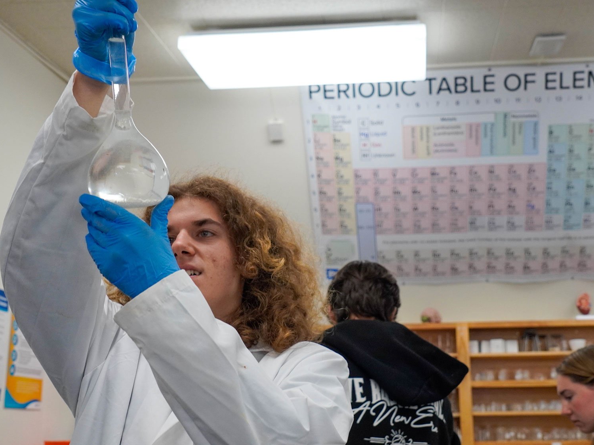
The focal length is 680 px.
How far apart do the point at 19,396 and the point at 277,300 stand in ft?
7.92

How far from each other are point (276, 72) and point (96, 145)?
2.53 m

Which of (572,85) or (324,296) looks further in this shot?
(572,85)

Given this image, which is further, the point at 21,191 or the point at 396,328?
the point at 396,328

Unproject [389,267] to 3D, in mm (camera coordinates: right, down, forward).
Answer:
(593, 293, 4392)

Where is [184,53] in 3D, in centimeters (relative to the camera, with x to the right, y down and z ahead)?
(-55, -83, 337)

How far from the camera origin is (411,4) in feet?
10.7

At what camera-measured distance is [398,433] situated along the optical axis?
195 cm

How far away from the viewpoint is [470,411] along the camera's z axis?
13.3 ft

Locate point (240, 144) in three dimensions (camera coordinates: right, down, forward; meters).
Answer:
(-0.35, -0.48, 4.22)

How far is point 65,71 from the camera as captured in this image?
4.09 m

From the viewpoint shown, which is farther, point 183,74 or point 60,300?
point 183,74

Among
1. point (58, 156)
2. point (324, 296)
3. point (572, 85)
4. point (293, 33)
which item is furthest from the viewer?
point (572, 85)

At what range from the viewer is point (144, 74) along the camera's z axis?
408 centimetres

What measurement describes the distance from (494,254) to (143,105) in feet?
7.83

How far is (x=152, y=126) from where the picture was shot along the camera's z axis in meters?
4.23

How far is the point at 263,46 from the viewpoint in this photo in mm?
3363

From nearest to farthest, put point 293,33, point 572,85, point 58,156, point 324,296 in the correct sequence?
point 58,156, point 324,296, point 293,33, point 572,85

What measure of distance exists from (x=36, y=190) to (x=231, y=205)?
55cm

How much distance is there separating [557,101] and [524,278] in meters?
1.16

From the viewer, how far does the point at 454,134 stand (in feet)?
13.2

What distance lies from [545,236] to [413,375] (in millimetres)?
2560

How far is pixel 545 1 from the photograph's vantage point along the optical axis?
326 centimetres
